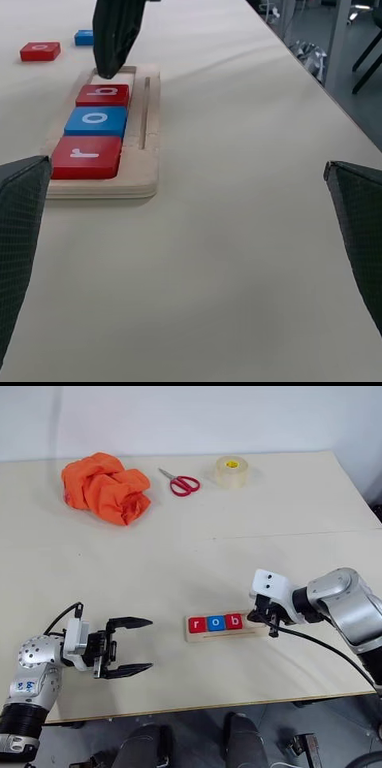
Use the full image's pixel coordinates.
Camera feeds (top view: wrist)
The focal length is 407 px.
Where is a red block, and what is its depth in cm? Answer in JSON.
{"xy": [41, 50], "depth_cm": 35.9}
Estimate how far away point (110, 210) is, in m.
0.179
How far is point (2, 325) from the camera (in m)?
0.071
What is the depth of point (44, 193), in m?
0.098
